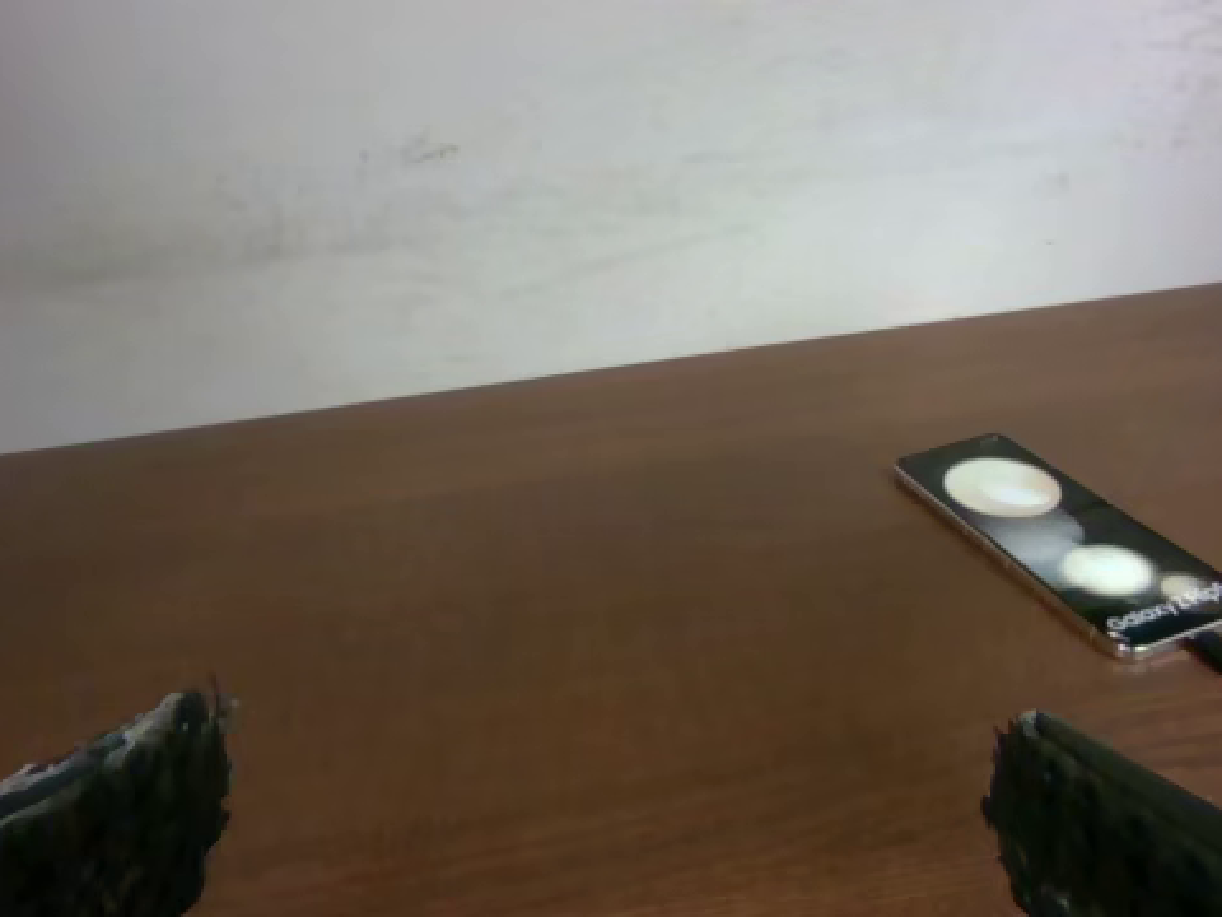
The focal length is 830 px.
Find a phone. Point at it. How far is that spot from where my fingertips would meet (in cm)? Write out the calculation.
Where the fingertips would meet: pixel (616, 752), depth ≈ 9.5 cm
Phone: pixel (1141, 594), depth ≈ 34.9 cm
Ahead = object depth - fingertip depth = 34.9 - 9.5 = 25.4 cm
Right of the fingertips ≈ 22.1 cm
Down from the fingertips ≈ 2.4 cm
Distance = sqrt(ahead^2 + right^2 + down^2) = sqrt(25.4^2 + 22.1^2 + 2.4^2) = 33.8 cm
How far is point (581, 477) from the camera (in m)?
0.496
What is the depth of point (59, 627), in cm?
41.6
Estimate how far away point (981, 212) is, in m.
0.608
